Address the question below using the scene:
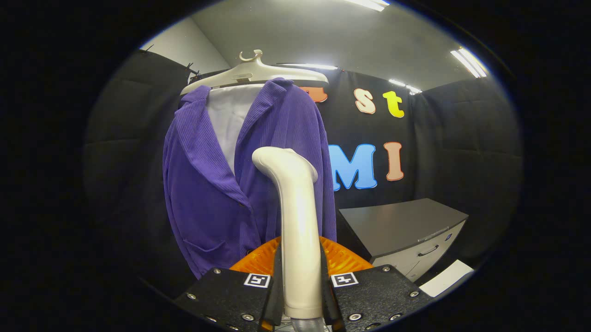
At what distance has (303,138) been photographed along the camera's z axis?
26.5cm

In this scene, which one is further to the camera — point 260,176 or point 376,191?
point 376,191

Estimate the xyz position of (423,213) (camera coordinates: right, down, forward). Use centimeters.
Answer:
(47.5, 18.2, 41.5)

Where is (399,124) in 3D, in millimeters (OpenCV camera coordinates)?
(729, -400, 890)

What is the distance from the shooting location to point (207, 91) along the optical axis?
0.236m

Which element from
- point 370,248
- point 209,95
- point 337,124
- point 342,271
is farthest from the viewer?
point 337,124

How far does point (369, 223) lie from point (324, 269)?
1.344 ft

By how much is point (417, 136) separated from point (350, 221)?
100.1cm

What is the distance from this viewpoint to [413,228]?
337mm

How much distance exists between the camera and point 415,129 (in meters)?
0.890

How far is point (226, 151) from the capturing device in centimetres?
25.5

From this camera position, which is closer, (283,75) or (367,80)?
(283,75)

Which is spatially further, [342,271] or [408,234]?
[408,234]

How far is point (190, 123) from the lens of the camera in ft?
0.681

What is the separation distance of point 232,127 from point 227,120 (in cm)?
2.4

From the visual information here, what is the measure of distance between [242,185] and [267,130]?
117 millimetres

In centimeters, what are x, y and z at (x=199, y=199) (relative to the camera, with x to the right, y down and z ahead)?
(-19.1, 6.0, 23.6)

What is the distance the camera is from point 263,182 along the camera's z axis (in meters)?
0.249

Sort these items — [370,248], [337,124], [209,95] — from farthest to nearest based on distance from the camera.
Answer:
[337,124], [370,248], [209,95]

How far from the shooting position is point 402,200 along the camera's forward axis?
89.9 centimetres

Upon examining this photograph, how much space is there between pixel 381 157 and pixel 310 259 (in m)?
0.956

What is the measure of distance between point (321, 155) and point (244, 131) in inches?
5.76

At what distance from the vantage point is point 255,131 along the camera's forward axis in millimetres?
245
